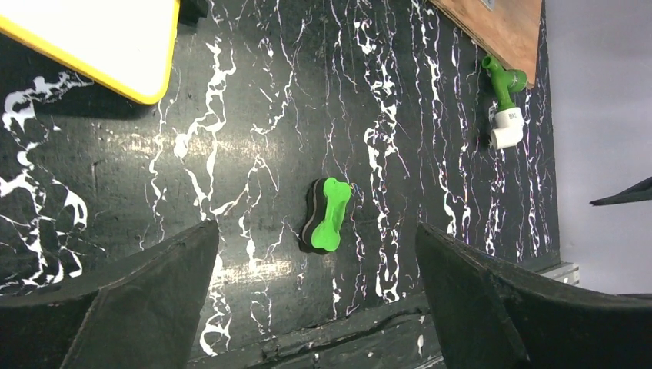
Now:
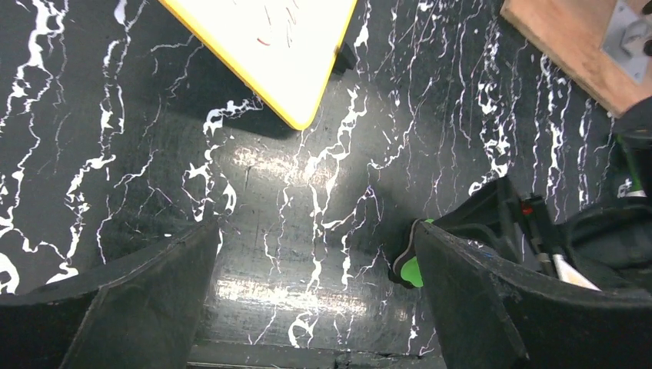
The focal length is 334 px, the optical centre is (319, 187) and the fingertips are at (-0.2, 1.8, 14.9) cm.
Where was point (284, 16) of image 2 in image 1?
out of view
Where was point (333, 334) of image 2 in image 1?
[253, 327]
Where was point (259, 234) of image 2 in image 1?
[132, 244]
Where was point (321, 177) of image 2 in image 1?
[196, 157]
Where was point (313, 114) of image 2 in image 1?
[165, 82]
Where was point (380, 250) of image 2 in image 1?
[285, 223]
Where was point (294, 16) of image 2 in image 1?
out of view
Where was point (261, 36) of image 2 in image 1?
out of view
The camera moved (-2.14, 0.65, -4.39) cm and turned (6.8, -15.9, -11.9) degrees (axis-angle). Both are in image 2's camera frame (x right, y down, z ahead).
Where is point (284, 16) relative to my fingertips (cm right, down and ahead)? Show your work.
Match in image 1: out of view, so can't triangulate
Estimated depth ≈ 25.7 cm
Right of the camera = (x - centre x) * depth / focal length = (284 - 319) * 25.7 / 334 = -2.7 cm
Down from the camera = (y - centre y) * depth / focal length = (16 - 187) * 25.7 / 334 = -13.2 cm
From the fingertips = (right, down, depth) - fingertips = (-2.7, -13.2, 25.7) - (-0.2, 1.8, 14.9) = (-2.5, -15.0, 10.8) cm
Between the fingers? no
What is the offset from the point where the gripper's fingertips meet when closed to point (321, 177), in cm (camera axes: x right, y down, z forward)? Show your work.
Match in image 1: (196, 157)
Lens distortion: small
Corrected for the turn = (196, 157) rotated by (-6.8, 15.9, 11.9) degrees = (298, 183)
Disparity in x = 298 - 321 = -23 px
Pixels from centre = 298 - 319 = -21 px
Depth = (focal length * move right - pixels from centre * move ahead) / disparity = (334 * (-2.14) - (-21) * (-4.39)) / (-23) = (-714.76 - 92.19) / (-23) = -806.95 / (-23) = 35.1 cm
Right of the camera = (x - centre x) * depth / focal length = (321 - 319) * 35.1 / 334 = 0.2 cm
Down from the camera = (y - centre y) * depth / focal length = (177 - 187) * 35.1 / 334 = -1.1 cm
From the fingertips = (right, down, depth) - fingertips = (0.2, -1.1, 35.1) - (-0.2, 1.8, 14.9) = (0.4, -2.9, 20.2) cm
Between the fingers? no
